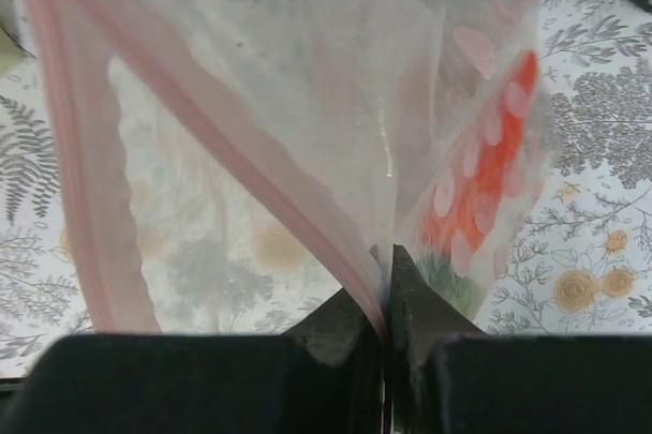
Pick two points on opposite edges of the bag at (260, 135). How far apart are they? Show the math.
True size ≈ 37.7 cm
Edges: (56, 135), (547, 135)
Apparent size = 547 - 56 = 491 px
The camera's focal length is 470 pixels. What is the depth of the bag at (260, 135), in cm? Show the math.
Depth = focal length · true size / apparent size = 470 · 37.7 / 491 = 36.1 cm
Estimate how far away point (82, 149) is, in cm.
33.9
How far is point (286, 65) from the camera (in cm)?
33.4
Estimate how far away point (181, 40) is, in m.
0.332
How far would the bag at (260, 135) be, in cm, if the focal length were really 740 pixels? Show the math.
Depth = focal length · true size / apparent size = 740 · 37.7 / 491 = 56.8 cm
